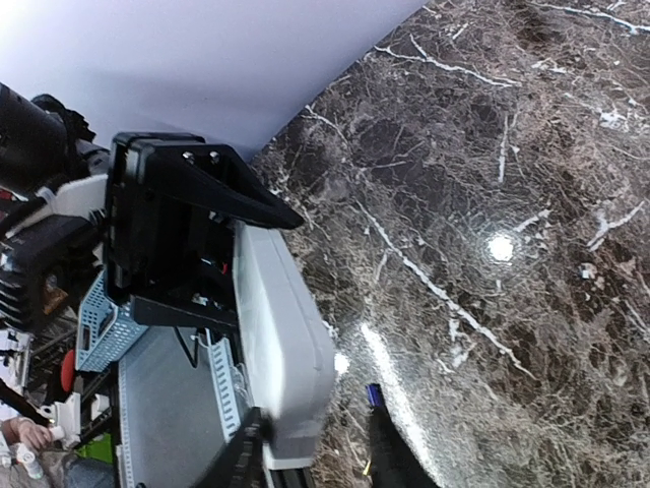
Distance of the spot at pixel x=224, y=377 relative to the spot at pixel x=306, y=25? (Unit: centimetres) 57.3 cm.
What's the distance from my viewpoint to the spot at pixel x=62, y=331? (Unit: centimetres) 283.5 cm.
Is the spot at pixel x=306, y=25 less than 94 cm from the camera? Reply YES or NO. YES.
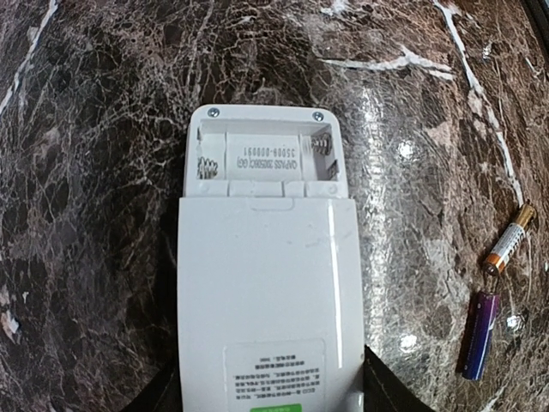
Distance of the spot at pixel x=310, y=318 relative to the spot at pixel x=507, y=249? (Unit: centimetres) 10.3 cm.
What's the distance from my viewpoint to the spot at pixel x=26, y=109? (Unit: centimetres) 10.5 cm.
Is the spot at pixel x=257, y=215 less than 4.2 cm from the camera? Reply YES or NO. NO.
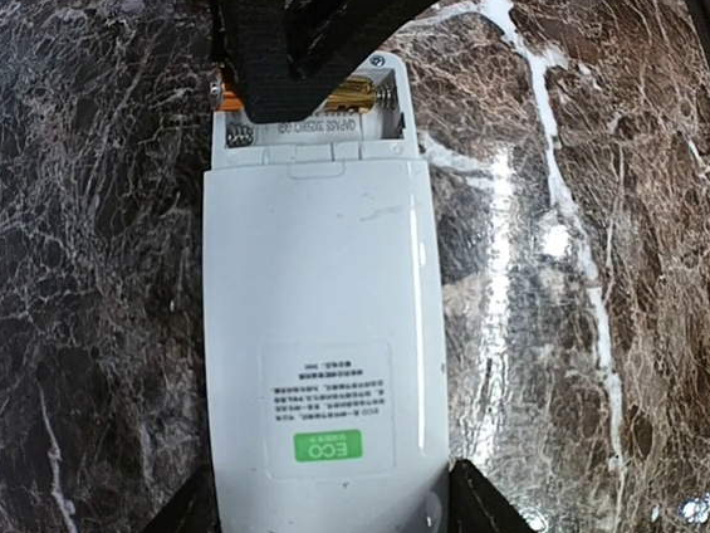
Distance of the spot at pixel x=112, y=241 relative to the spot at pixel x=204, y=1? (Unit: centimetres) 8.9 cm.
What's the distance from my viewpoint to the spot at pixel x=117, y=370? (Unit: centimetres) 10.4 cm.
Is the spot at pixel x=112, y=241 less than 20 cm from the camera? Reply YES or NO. YES.
